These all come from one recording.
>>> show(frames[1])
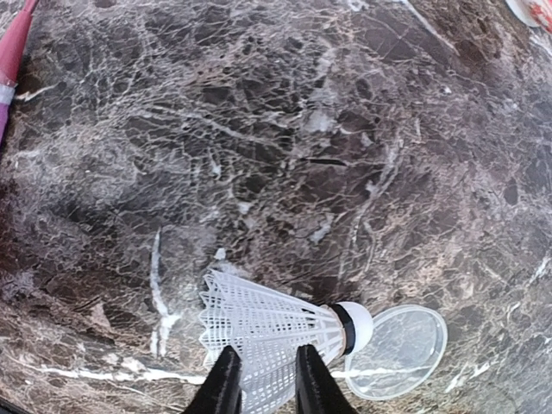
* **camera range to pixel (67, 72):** 11.7 cm.
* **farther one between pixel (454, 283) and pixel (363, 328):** Pixel (454, 283).
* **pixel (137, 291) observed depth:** 13.5 cm.
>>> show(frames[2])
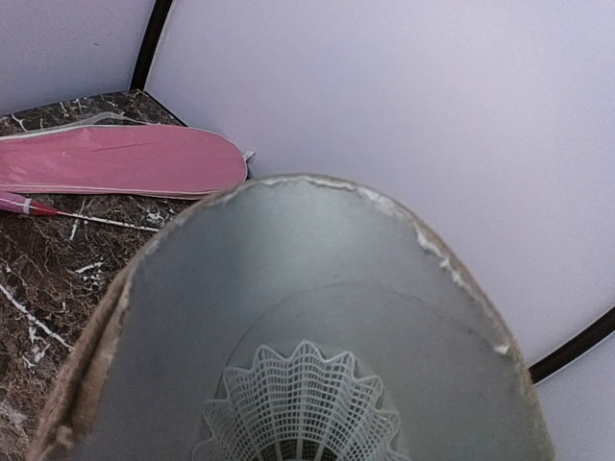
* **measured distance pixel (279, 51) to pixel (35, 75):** 53.1 cm.
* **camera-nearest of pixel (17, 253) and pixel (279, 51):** Pixel (17, 253).
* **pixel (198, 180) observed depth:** 57.9 cm.
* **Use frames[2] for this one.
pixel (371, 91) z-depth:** 53.3 cm.
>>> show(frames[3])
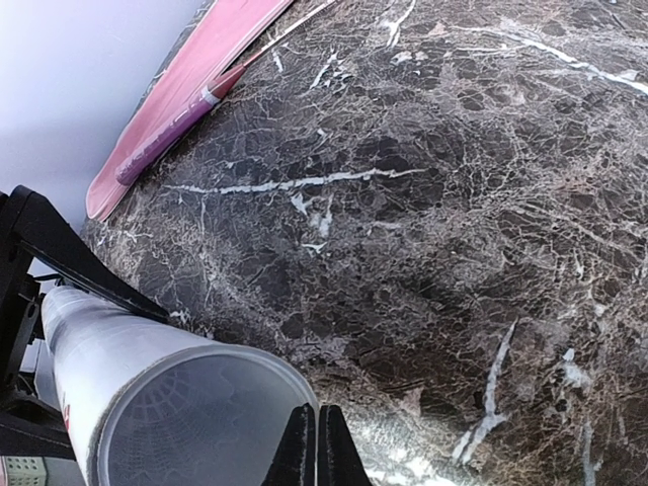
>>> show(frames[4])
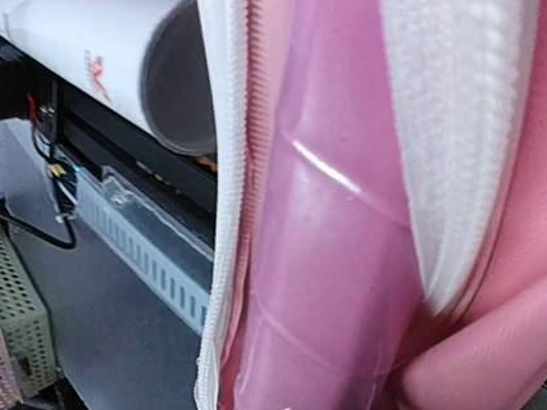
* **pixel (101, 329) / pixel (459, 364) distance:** 40.7 cm.
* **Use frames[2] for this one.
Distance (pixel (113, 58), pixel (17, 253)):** 57.2 cm.
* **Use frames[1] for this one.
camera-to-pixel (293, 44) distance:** 12.4 cm.
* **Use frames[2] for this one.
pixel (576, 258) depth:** 45.2 cm.
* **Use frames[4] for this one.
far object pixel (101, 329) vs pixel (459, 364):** Pixel (101, 329).
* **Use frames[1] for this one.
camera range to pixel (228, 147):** 12.9 cm.
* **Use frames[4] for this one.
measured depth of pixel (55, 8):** 19.0 cm.
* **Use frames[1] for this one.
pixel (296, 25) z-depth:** 12.2 cm.
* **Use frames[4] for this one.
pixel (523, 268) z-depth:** 6.5 cm.
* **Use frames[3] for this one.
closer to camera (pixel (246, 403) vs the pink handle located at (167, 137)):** Pixel (246, 403).
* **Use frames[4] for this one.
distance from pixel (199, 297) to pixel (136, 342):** 13.0 cm.
